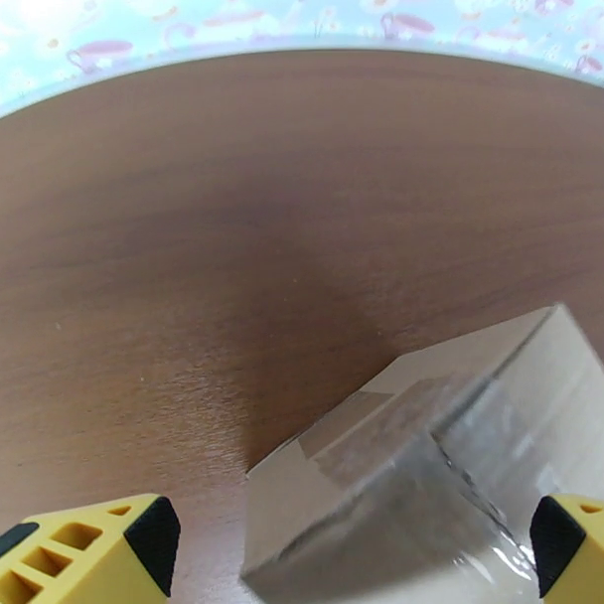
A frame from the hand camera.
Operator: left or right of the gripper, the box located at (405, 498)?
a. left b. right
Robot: b.
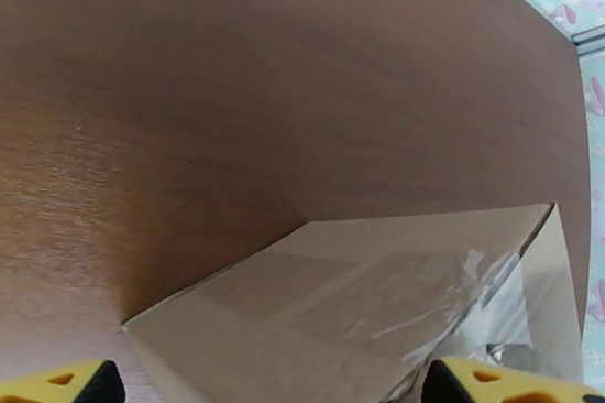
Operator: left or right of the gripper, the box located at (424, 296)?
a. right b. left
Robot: a.
